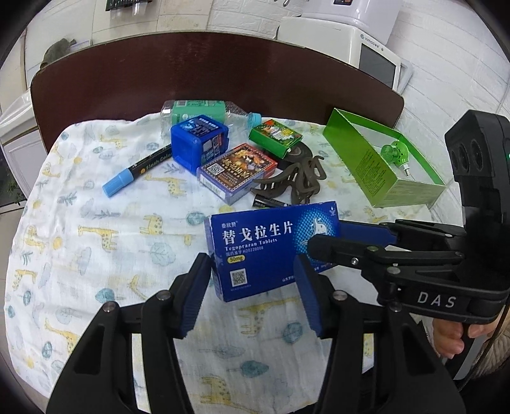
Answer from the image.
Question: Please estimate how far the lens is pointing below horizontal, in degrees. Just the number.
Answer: 49

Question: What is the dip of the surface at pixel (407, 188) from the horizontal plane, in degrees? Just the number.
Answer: 89

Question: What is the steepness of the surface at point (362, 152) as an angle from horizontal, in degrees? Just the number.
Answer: 89

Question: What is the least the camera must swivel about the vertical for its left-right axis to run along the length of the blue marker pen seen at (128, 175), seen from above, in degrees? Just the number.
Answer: 54

